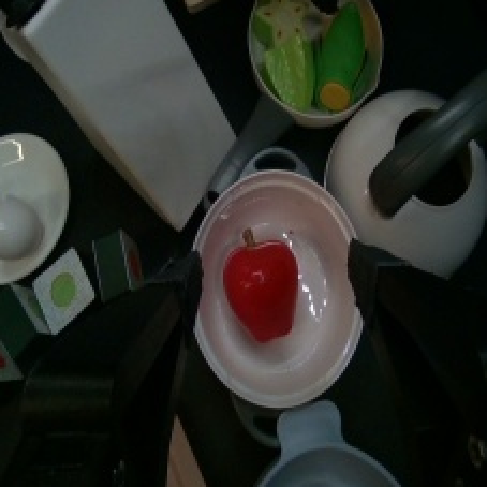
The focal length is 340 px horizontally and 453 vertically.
Should a rope on the white kettle be pulled rightwards to centre it in the frame?
Answer: no
To carry the white kettle over to the red fruit at x=260, y=282, should the arm head toward the left side of the frame?
Answer: yes
If this photo were rotated 180 degrees, which side of the grey handle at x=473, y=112 would the red fruit at x=260, y=282 be on: right or left?
Answer: right
Pulling the grey handle toward the side edge of the photo it's closest to: left or right?
Answer: right
